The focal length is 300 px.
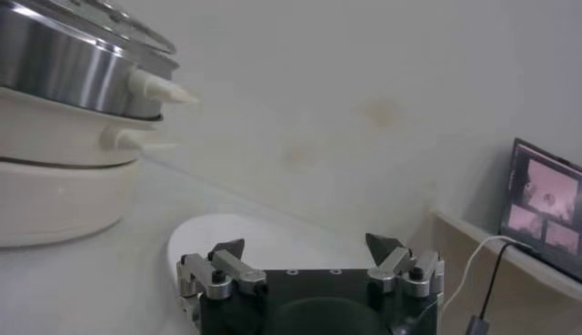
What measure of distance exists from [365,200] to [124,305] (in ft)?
2.001

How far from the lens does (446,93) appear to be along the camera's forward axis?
0.752m

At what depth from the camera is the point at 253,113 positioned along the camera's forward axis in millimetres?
710

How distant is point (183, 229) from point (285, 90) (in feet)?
1.419

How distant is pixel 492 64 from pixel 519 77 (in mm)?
87

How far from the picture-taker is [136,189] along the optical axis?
52.2cm

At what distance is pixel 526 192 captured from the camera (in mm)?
742

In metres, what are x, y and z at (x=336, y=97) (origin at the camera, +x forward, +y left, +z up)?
(0.725, -0.106, 0.181)

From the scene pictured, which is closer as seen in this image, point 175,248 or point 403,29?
point 175,248

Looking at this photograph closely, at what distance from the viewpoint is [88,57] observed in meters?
0.252

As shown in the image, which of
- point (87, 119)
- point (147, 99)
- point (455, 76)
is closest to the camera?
point (87, 119)

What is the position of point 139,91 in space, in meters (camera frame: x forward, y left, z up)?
(0.296, 0.153, 0.081)

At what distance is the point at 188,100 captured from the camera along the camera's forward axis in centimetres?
33.4

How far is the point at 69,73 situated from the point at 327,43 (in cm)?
57.3

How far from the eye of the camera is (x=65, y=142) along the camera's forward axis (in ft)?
0.873

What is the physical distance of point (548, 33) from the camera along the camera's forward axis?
0.756m

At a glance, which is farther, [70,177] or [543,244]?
[543,244]

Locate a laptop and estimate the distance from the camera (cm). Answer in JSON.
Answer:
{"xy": [546, 214], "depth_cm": 74.2}
